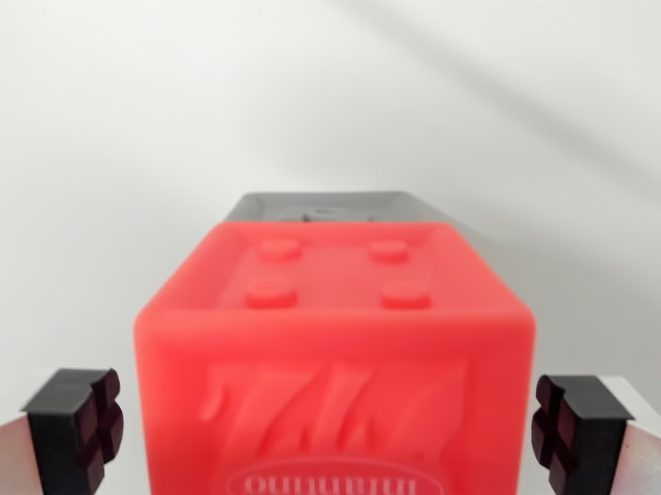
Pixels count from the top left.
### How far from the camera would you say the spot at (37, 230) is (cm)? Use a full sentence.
The spot at (37, 230) has a depth from the camera of 17.6 centimeters.

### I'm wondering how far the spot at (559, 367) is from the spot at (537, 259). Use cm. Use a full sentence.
Measured point to point, the spot at (537, 259) and the spot at (559, 367) are 4.3 centimeters apart.

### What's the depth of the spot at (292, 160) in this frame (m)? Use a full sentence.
The camera is separated from the spot at (292, 160) by 0.170 meters.

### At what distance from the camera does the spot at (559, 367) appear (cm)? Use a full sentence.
The range from the camera to the spot at (559, 367) is 19.1 centimeters.

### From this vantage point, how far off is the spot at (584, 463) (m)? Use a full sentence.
The spot at (584, 463) has a depth from the camera of 0.091 meters.

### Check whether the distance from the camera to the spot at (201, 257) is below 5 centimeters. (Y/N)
N.

